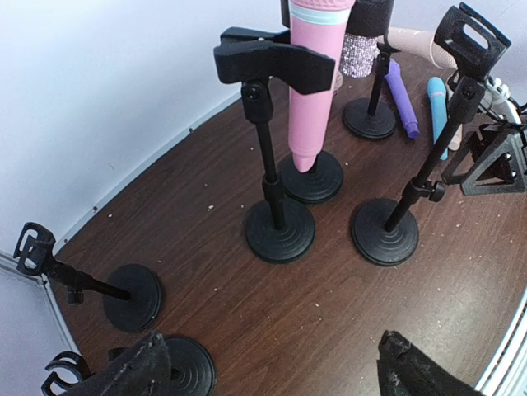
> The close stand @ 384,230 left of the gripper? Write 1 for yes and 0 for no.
0
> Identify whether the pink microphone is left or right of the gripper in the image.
The pink microphone? right.
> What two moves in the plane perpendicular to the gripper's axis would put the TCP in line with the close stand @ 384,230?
Move 0.171 meters right and 0.113 meters down.
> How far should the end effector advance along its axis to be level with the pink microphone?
About 0.094 meters, forward only.
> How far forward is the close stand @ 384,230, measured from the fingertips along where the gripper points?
0.290 meters or so.
